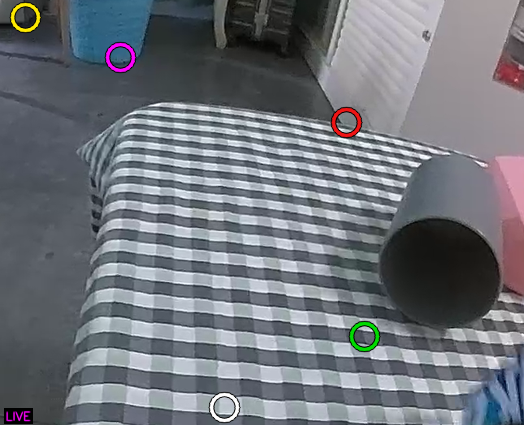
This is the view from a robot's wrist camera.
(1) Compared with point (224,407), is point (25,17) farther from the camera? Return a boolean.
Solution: true
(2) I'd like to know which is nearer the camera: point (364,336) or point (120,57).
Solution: Point (364,336) is nearer.
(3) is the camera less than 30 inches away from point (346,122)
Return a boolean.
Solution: false
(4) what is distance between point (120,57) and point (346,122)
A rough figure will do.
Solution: Looks like 35 inches.
